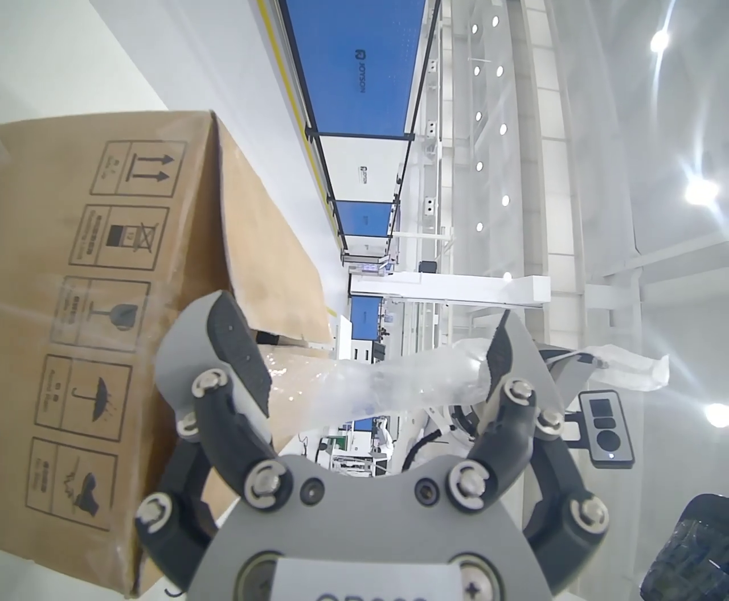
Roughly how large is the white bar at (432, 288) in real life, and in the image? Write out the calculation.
Physical size ≈ 410.5 cm
Edge pixels: (351, 286), (550, 291)
Size in the image = √((550 - 351)² + (291 - 286)²) = 199 px
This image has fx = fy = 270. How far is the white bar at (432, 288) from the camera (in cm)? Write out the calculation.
Distance = focal length · physical size / size in the image = 270 · 410.5 / 199 = 557.0 cm
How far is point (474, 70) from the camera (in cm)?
661.3
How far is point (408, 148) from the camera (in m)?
2.892
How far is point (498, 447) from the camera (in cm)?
6.6
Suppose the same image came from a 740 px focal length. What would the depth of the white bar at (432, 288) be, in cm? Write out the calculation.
Distance = focal length · physical size / size in the image = 740 · 410.5 / 199 = 1526.5 cm
